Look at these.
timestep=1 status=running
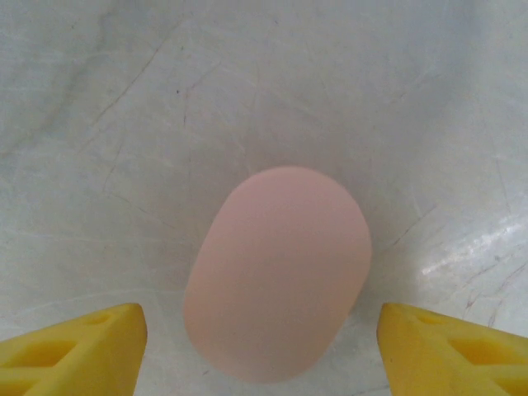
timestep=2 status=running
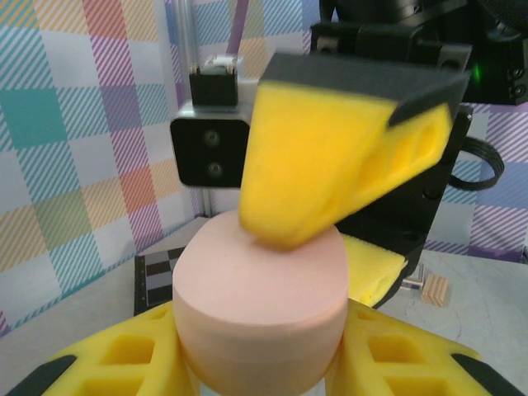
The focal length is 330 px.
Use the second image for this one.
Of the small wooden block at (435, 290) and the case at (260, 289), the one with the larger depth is the small wooden block.
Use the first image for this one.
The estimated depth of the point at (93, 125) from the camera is 10.2cm.
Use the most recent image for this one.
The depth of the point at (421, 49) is 11.4cm.
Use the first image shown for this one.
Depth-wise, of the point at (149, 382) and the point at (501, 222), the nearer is the point at (501, 222).
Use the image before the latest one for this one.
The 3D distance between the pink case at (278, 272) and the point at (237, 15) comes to 7.2cm.
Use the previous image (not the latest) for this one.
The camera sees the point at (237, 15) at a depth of 9.1cm.
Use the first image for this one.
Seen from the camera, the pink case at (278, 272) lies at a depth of 7.9cm.
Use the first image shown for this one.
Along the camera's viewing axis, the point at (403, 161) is 9.5cm out.
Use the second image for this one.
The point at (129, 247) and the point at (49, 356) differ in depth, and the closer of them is the point at (49, 356).
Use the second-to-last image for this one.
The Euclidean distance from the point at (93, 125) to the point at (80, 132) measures 0.5cm.
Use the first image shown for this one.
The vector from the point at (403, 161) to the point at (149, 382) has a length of 11.7cm.
